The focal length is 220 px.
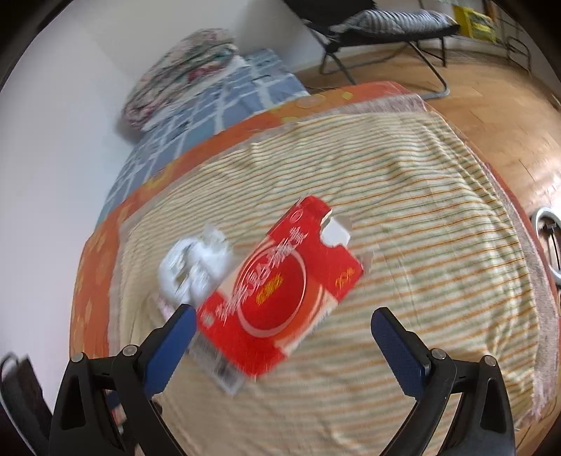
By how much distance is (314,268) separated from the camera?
167 mm

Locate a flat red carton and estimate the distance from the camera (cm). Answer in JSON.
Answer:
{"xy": [280, 298], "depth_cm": 16.5}

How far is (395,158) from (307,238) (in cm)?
15.5

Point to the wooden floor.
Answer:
[491,105]

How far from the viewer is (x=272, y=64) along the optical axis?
2.145 feet

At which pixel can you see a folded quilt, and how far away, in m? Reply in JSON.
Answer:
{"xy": [182, 70], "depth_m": 0.743}

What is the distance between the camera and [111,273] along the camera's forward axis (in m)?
0.380

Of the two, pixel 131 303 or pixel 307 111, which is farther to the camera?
pixel 307 111

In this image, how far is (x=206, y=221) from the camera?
0.281 m

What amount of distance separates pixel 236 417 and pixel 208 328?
101 millimetres

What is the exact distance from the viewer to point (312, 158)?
0.262 metres

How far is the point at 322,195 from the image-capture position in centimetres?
23.1

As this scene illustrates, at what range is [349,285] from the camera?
0.168m

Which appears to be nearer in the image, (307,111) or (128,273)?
(128,273)

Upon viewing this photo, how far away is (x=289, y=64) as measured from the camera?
1170 mm

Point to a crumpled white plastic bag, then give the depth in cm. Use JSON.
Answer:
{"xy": [196, 263], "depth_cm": 19.3}

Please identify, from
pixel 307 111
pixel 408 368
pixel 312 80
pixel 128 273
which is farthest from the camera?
pixel 312 80

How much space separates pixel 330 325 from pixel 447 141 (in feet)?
0.898

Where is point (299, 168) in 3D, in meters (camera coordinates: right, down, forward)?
(0.022, -0.095, 0.261)

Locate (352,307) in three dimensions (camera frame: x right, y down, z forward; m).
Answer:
(0.060, 0.054, 0.171)

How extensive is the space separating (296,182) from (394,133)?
15.2cm
